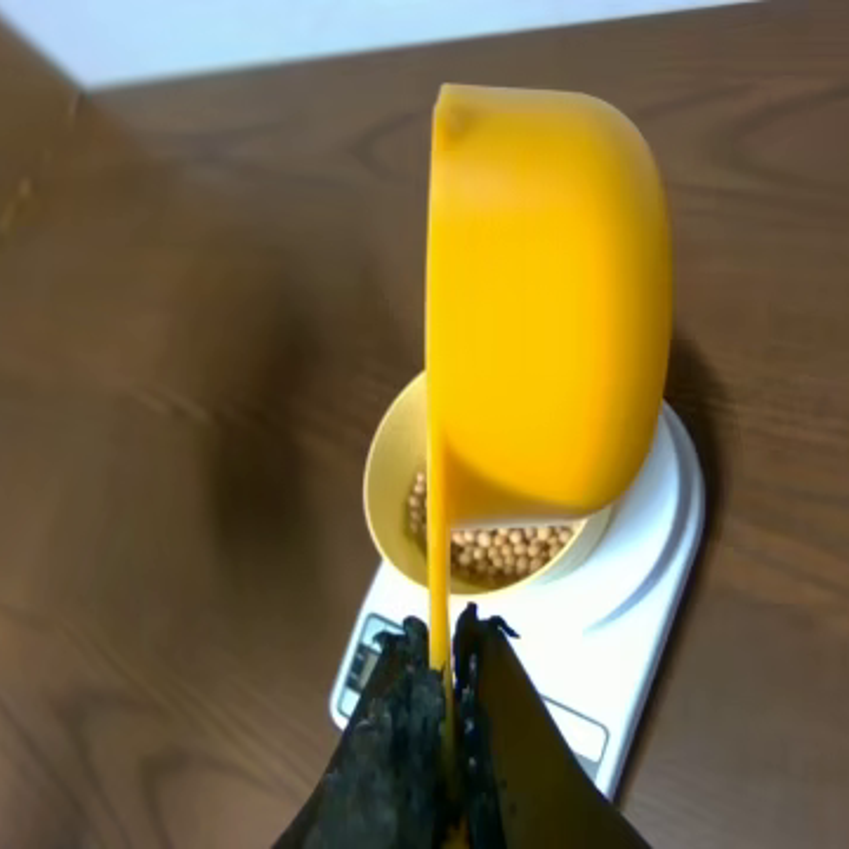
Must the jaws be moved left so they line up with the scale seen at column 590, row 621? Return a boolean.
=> False
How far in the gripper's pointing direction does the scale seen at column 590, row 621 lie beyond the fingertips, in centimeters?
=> ~19.8 centimeters.
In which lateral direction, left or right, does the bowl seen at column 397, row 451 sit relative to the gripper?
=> Left.
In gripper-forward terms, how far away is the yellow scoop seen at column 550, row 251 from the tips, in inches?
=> ~0.8 inches.
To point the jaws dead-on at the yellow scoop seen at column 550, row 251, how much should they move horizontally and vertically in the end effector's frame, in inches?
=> Right: 0.6 inches and up: 2.0 inches.
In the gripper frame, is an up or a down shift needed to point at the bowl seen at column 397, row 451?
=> Down.
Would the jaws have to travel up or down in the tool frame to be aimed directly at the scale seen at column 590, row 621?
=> Down.
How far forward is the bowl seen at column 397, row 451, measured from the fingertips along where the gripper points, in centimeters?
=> ~26.3 centimeters.
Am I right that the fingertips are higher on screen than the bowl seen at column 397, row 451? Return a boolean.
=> False.
